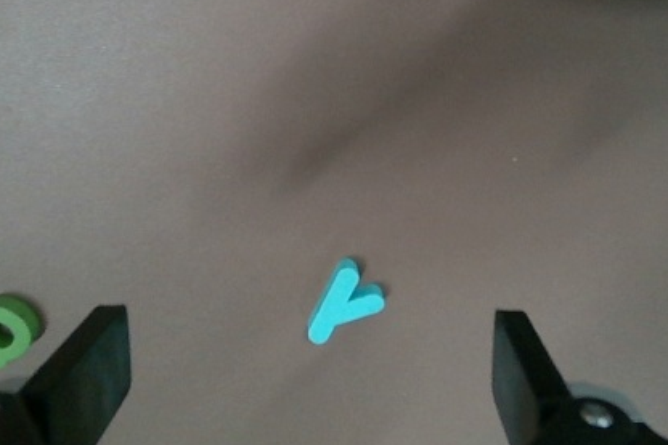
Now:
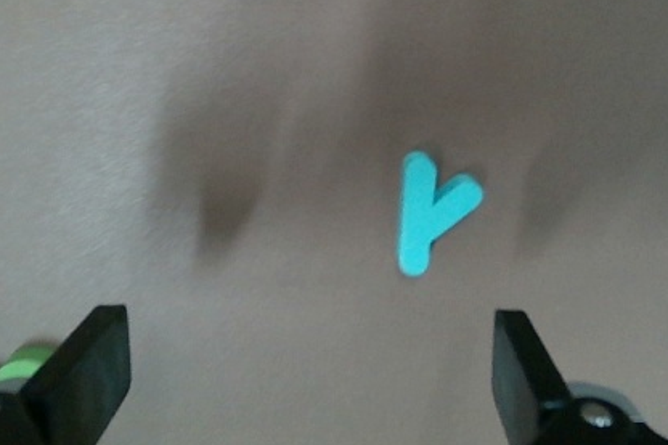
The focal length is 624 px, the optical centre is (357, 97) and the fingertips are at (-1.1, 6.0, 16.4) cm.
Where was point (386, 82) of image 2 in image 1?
[346, 206]
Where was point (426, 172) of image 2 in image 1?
[351, 278]
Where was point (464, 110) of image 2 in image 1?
[394, 243]
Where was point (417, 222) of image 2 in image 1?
[331, 309]
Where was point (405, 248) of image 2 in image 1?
[315, 325]
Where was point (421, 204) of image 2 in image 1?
[339, 298]
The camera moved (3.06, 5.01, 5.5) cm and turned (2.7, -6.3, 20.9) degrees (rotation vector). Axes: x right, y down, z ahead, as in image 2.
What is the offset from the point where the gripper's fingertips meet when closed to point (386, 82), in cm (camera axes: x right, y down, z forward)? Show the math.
Same point in image 1: (346, 206)
Lens distortion: small
Corrected for the turn = (346, 206) rotated by (-2.7, 6.3, -20.9) degrees = (459, 221)
Shift in y = 221 - 82 = 139 px
Pixels from centre = 221 - 97 = 124 px
Depth = (focal length * move down - pixels from centre * move ahead) / shift = (624 * 5.01 - 124 * 5.5) / 139 = (3126.24 - 682) / 139 = 2444.24 / 139 = 17.6 cm
Right of the camera = (x - centre x) * depth / focal length = (386 - 357) * 17.6 / 624 = 0.8 cm
Down from the camera = (y - centre y) * depth / focal length = (82 - 97) * 17.6 / 624 = -0.4 cm
Offset = (right, down, depth) - fingertips = (0.8, -0.4, 17.6) - (-1.1, 6.0, 16.4) = (1.9, -6.4, 1.2) cm
Would the fingertips close on that exact spot? no
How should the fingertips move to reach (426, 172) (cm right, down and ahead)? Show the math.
Same point in image 1: (351, 278)
Lens distortion: small
Corrected for the turn = (351, 278) rotated by (-2.7, 6.3, -20.9) degrees = (491, 289)
Shift in y = 289 - 172 = 117 px
Pixels from centre = 289 - 97 = 192 px
Depth = (focal length * move down - pixels from centre * move ahead) / shift = (624 * 5.01 - 192 * 5.5) / 117 = (3126.24 - 1056) / 117 = 2070.24 / 117 = 17.7 cm
Right of the camera = (x - centre x) * depth / focal length = (426 - 357) * 17.7 / 624 = 2.0 cm
Down from the camera = (y - centre y) * depth / focal length = (172 - 97) * 17.7 / 624 = 2.1 cm
Offset = (right, down, depth) - fingertips = (2.0, 2.1, 17.7) - (-1.1, 6.0, 16.4) = (3.1, -3.9, 1.3) cm
Would the fingertips close on that exact spot? no
